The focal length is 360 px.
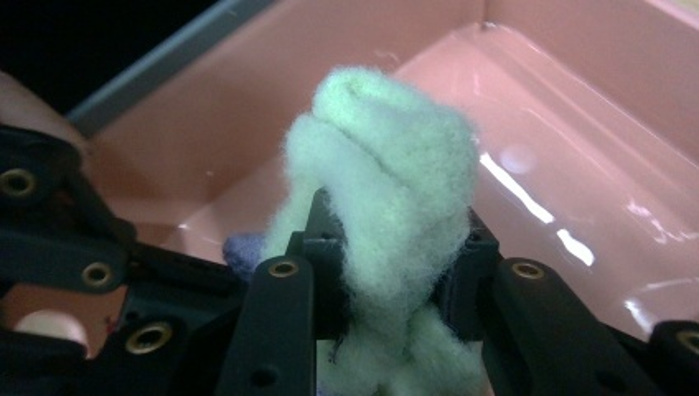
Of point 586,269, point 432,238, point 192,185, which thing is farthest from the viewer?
point 192,185

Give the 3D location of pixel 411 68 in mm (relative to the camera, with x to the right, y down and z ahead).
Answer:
(36, -74, 207)

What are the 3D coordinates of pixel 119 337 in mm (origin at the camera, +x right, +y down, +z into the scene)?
(-35, 21, 54)

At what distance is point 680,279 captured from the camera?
139 millimetres

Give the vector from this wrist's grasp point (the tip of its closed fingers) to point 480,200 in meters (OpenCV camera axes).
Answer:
(0.054, -0.005, 0.058)

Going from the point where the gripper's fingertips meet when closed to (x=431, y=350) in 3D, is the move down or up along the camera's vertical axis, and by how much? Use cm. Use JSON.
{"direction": "down", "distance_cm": 2.6}

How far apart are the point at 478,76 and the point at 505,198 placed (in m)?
0.07

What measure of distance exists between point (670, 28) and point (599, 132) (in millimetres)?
48

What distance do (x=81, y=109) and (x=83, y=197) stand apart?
0.284 feet

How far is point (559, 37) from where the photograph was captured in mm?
173

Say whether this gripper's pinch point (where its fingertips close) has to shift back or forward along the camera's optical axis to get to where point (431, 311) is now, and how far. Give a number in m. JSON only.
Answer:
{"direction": "back", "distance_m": 0.032}

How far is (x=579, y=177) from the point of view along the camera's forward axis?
6.38 inches

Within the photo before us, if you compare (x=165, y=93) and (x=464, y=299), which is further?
(x=165, y=93)

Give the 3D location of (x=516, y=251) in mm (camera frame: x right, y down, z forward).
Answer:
(75, 24, 159)

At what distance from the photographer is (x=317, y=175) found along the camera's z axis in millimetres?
84

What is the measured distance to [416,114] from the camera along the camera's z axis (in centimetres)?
7.4

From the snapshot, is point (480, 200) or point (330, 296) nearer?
point (330, 296)

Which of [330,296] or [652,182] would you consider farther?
[652,182]

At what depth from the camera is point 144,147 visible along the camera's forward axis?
163 millimetres

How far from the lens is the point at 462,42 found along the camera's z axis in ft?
0.67

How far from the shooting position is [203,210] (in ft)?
0.69

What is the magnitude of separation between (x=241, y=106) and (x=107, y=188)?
0.243 feet

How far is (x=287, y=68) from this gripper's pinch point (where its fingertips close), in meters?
0.10

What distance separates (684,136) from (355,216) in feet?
0.52

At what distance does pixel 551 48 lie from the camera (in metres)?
0.18

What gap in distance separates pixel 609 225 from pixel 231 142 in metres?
0.18

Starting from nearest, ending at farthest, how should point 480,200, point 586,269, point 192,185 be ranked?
point 586,269 → point 480,200 → point 192,185
